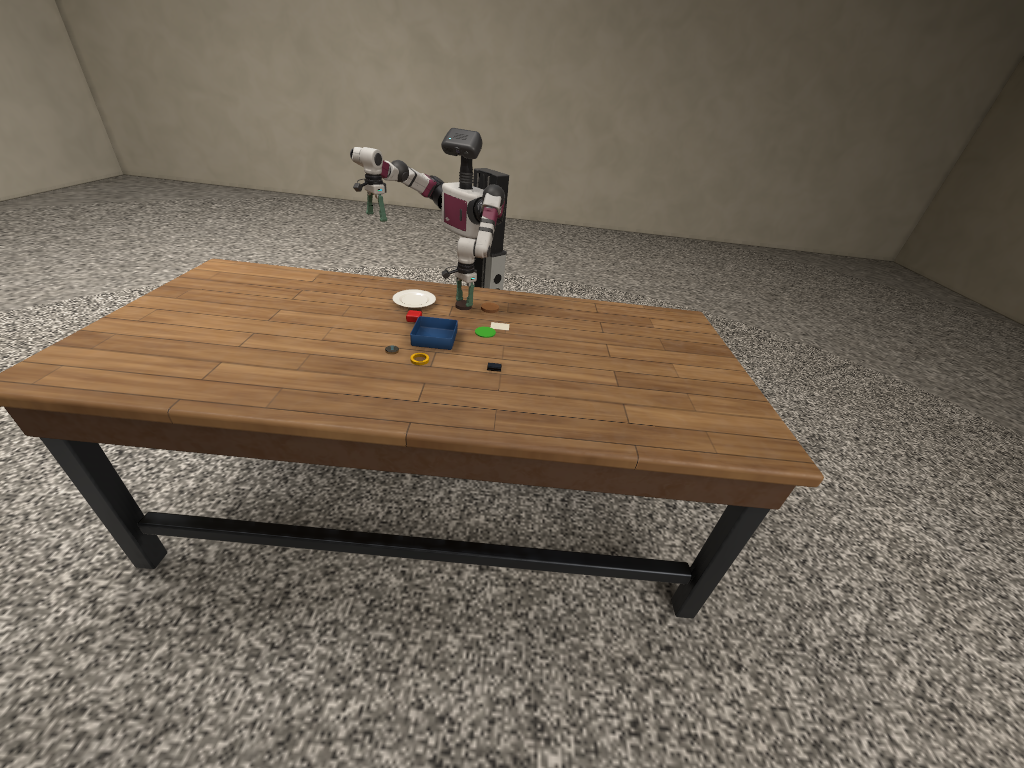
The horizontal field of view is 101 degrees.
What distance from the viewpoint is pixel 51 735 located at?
1.18 meters

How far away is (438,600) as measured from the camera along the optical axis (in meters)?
1.59

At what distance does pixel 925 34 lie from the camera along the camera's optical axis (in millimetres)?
4802

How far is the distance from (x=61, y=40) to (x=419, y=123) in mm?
4241

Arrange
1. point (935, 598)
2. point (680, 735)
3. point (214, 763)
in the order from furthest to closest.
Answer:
point (935, 598), point (680, 735), point (214, 763)

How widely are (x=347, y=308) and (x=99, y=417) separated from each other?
0.77 metres

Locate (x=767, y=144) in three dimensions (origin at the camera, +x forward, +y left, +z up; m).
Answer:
(5.480, -3.306, 3.099)

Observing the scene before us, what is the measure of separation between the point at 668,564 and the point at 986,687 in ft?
4.02

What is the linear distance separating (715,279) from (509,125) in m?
3.25

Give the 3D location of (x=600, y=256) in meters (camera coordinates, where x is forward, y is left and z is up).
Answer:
(5.135, -1.073, 1.546)

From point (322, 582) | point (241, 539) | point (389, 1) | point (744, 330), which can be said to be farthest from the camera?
point (389, 1)

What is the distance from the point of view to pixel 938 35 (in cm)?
480.3

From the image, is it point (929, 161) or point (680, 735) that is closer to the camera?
point (680, 735)

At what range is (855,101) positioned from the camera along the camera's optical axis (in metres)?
5.18

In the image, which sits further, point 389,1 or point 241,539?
point 389,1

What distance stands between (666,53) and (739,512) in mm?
5781

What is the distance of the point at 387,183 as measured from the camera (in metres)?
5.93

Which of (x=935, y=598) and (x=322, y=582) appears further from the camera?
(x=935, y=598)

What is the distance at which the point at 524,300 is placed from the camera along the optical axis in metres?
1.82

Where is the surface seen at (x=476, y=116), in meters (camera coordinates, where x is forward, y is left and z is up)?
(5.431, 0.455, 3.431)

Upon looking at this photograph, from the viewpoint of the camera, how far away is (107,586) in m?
1.51

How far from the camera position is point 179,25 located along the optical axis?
502.3 centimetres

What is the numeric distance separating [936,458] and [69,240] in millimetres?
7100
